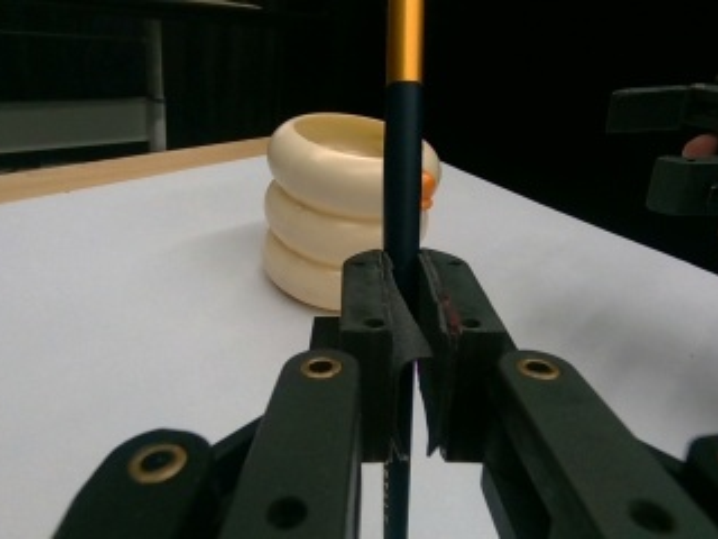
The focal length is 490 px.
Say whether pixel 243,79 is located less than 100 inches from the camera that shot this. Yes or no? Yes
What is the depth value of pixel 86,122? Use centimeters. Around 159 centimeters
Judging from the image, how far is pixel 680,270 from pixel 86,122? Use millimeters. Around 1726 millimeters
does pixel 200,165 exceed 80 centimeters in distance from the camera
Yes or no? No
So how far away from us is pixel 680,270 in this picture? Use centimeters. Around 45 centimeters
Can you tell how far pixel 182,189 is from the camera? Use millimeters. Around 420 millimeters
